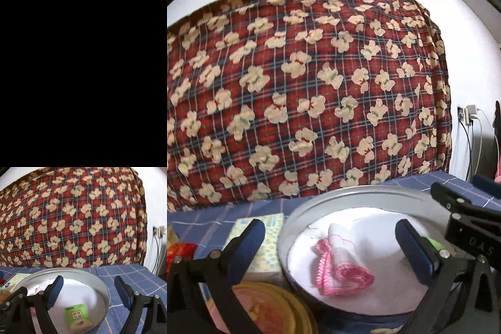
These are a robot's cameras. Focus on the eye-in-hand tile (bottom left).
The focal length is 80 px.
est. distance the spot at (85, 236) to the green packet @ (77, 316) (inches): 14.7
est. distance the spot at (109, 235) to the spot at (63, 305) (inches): 15.8
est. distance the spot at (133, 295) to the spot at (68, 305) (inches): 7.6
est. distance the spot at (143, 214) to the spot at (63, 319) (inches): 26.1
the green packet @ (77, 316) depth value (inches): 4.8
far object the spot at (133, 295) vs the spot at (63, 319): spot at (63, 319)
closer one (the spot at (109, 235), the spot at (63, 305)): spot at (63, 305)
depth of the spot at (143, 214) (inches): 14.9
